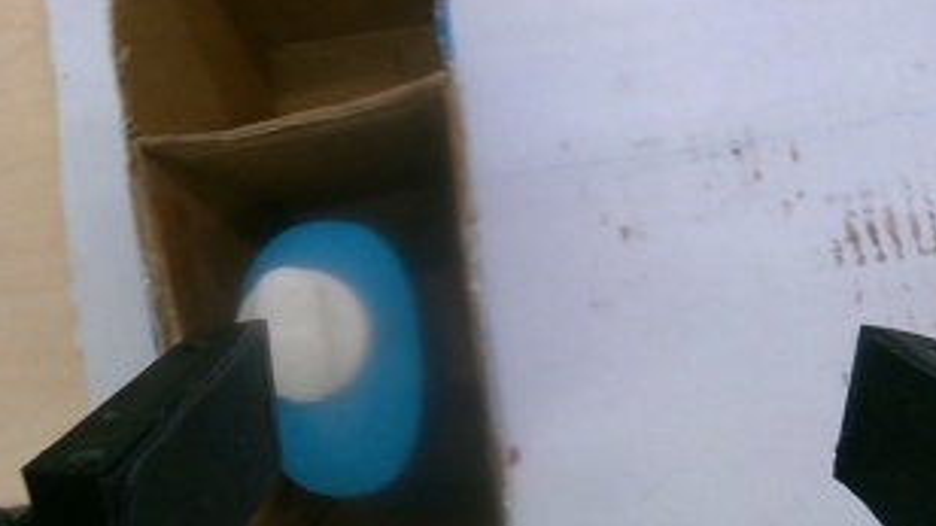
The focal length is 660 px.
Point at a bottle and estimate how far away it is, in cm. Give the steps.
Location: (372, 399)
Edges: (305, 222), (379, 492)
Apparent span = sqrt((379 - 305)^2 + (492 - 222)^2) = 280 px
True span: about 8.5 cm
Distance = focal length * true span / apparent span = 660 * 8.5 / 280 = 20.0 cm
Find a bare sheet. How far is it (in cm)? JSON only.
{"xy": [755, 65], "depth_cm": 36.3}
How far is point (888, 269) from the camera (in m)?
0.360
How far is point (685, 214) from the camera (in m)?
0.361
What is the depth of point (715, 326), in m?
0.360
